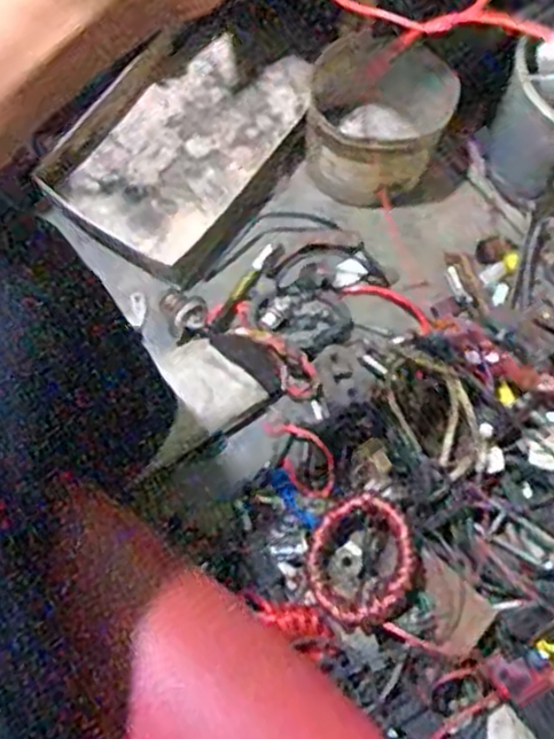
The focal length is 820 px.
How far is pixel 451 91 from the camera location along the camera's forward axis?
2.869ft

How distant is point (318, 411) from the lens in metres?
0.83

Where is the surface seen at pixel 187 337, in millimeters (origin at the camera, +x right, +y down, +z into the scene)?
(-93, -33, 850)

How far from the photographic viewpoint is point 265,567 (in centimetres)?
78.1

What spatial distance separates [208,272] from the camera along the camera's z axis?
89.0 cm

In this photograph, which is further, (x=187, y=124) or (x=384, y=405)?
(x=187, y=124)

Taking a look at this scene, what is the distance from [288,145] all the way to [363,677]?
519 millimetres

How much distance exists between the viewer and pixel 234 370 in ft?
2.75

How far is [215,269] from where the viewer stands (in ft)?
2.94

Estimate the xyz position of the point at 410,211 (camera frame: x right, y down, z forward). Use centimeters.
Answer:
(14.8, -17.6, 91.6)

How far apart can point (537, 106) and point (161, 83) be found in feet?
1.43

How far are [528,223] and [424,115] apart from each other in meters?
0.17

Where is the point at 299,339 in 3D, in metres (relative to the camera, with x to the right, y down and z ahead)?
(0.024, -0.033, 0.868)

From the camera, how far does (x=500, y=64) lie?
0.84m

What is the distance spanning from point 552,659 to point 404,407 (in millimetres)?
248

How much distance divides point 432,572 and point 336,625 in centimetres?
9.9

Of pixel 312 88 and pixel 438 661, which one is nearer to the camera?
pixel 438 661

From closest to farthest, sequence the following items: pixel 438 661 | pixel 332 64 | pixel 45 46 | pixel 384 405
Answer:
pixel 45 46
pixel 438 661
pixel 384 405
pixel 332 64

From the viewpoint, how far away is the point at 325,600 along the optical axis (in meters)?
0.73

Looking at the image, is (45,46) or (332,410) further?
(332,410)

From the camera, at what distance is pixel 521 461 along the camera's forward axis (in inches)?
30.94

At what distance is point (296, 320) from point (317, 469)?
0.16 meters

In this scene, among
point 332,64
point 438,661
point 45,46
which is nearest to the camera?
point 45,46
